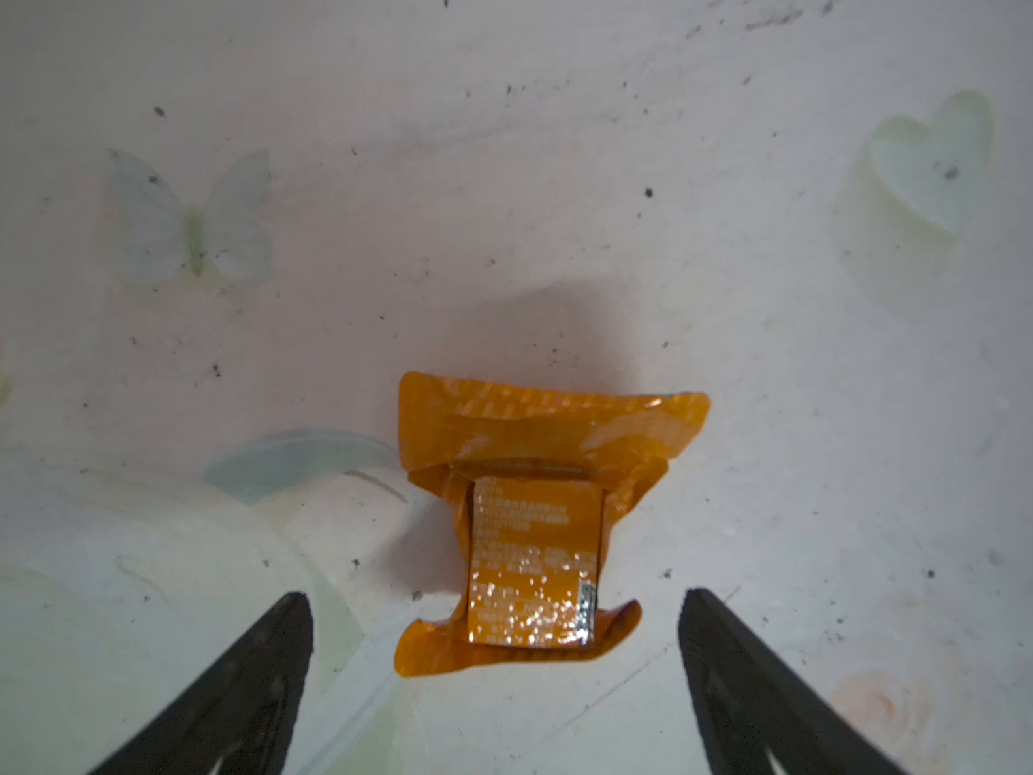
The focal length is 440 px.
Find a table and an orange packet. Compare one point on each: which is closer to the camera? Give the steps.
Table: at (769, 263), depth ≈ 12.3 cm
Orange packet: at (535, 533), depth ≈ 10.3 cm
Comparison: 10.3 < 12.3
Answer: orange packet
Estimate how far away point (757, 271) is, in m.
0.123
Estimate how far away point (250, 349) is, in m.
0.120
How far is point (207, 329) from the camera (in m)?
0.119
